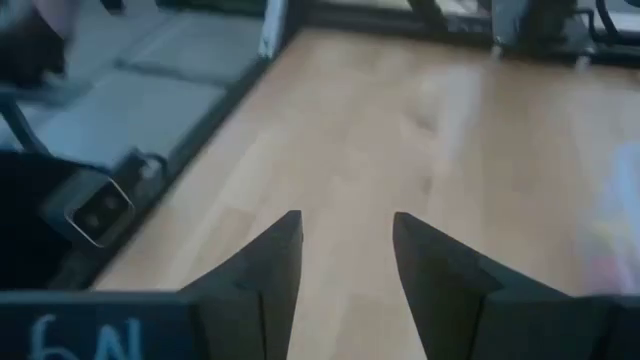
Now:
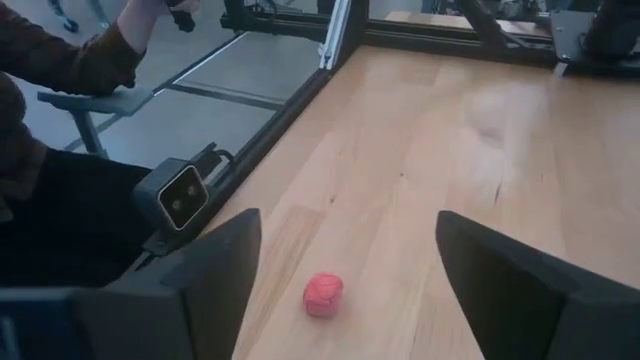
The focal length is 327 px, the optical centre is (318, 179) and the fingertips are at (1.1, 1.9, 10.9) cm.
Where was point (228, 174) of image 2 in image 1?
[160, 178]
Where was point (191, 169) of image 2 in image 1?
[110, 183]
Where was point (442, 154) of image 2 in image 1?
[377, 146]
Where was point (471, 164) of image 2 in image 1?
[405, 155]
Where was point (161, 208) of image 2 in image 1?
[75, 227]
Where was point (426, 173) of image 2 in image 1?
[361, 167]
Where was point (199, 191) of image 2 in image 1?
[121, 204]
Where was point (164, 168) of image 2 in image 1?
[79, 184]
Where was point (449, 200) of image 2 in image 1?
[381, 196]
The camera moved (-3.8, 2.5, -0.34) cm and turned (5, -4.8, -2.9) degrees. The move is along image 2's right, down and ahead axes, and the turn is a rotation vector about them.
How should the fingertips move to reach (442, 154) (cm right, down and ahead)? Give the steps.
In image 1: (377, 146)
Lens distortion: small
Corrected for the turn = (377, 146) rotated by (-5, 4.8, 2.9) degrees = (406, 178)
Parallax in x = 406 − 442 = -36 px
Pixels from centre = 406 − 318 = 88 px
Depth = (focal length × move right − pixels from centre × move ahead) ÷ parallax = (327 × (-3.8) − 88 × (-0.34)) ÷ (-36) = (-1242.6 − (-29.92)) ÷ (-36) = -1212.68 ÷ (-36) = 33.7 cm
Right of the camera ≈ 12.9 cm
Down from the camera ≈ -2.6 cm
From the fingertips = (right, down, depth) − fingertips = (12.9, -2.6, 33.7) − (1.1, 1.9, 10.9) = (11.8, -4.5, 22.8) cm
Would the fingertips close on that exact spot? no
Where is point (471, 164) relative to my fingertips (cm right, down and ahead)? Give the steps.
In image 1: (405, 155)
Lens distortion: small
Corrected for the turn = (405, 155) rotated by (-5, 4.8, 2.9) degrees = (435, 189)
Parallax in x = 435 − 471 = -36 px
Pixels from centre = 435 − 318 = 117 px
Depth = (focal length × move right − pixels from centre × move ahead) ÷ parallax = (327 × (-3.8) − 117 × (-0.34)) ÷ (-36) = (-1242.6 − (-39.78)) ÷ (-36) = -1202.82 ÷ (-36) = 33.4 cm
Right of the camera ≈ 15.8 cm
Down from the camera ≈ -1.5 cm
From the fingertips = (right, down, depth) − fingertips = (15.8, -1.5, 33.4) − (1.1, 1.9, 10.9) = (14.7, -3.4, 22.5) cm
Would the fingertips close on that exact spot? no
